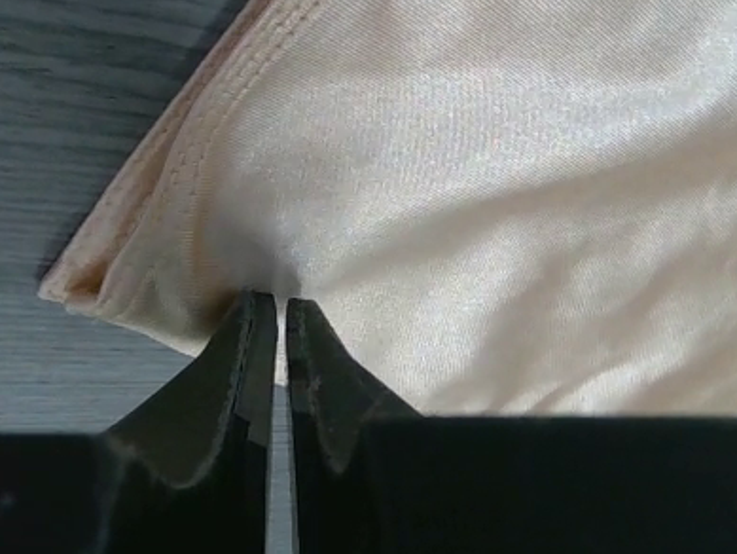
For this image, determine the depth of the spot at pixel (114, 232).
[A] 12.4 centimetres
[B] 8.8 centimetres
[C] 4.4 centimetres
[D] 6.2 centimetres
[A]
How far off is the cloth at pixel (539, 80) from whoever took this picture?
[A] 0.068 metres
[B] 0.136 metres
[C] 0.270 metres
[B]
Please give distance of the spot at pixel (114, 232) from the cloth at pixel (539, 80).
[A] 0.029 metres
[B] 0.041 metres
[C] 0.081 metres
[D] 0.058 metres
[C]
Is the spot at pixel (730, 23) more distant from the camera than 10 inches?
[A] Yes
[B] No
[B]
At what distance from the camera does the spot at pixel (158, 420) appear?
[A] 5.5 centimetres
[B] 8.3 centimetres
[B]
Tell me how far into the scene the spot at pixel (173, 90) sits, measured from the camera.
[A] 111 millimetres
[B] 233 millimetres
[A]
